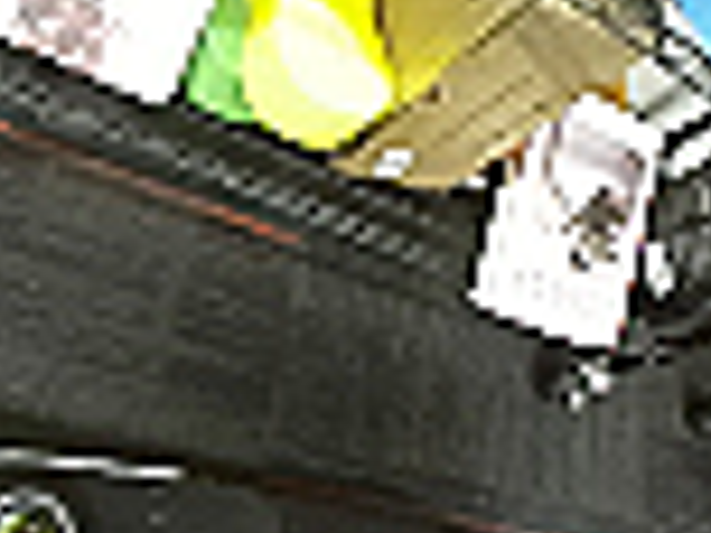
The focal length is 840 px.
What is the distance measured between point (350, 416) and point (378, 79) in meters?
0.45

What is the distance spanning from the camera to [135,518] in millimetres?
593

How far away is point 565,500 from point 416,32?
0.73 metres

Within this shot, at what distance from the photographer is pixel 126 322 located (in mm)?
931

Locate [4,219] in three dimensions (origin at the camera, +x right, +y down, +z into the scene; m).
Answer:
(-0.337, -0.043, 0.906)

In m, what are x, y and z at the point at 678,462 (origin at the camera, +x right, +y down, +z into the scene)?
(0.538, 0.328, 1.320)

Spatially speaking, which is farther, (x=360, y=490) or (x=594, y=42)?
(x=360, y=490)

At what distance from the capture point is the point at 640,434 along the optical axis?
1.29 meters

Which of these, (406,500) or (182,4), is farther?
(406,500)

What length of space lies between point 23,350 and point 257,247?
11.25 inches

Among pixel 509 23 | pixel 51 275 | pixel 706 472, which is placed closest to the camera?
pixel 509 23

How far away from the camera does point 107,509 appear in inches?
23.08

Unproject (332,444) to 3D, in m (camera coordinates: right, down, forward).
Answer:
(-0.026, 0.211, 1.004)

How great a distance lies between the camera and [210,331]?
3.196 feet

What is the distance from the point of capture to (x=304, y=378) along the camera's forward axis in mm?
1015

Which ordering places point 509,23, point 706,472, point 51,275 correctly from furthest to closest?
point 706,472
point 51,275
point 509,23

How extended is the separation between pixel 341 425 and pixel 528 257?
1.020 ft

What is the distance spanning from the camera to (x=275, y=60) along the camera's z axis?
723 millimetres

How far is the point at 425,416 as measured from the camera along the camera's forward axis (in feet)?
3.58

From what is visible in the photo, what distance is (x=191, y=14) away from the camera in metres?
0.74

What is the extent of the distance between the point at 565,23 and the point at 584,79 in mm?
87

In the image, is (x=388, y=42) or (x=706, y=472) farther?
(x=706, y=472)

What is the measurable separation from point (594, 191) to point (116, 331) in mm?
536
